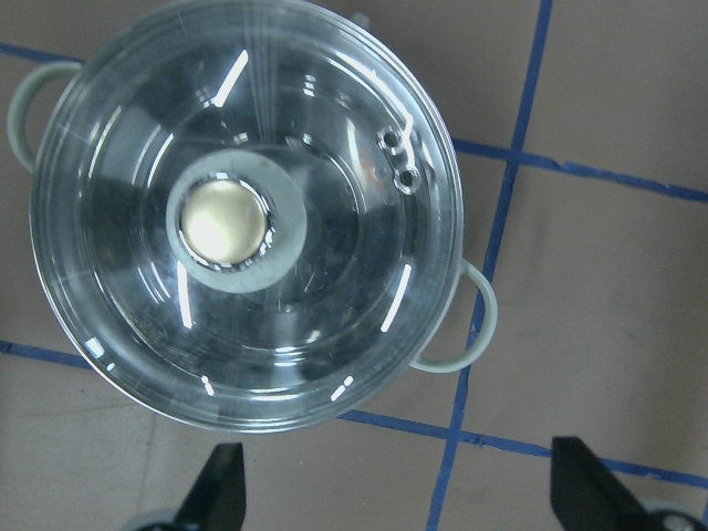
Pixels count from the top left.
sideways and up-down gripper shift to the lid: Left: 6.1cm, up: 8.1cm.
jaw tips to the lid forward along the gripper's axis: 7.6cm.
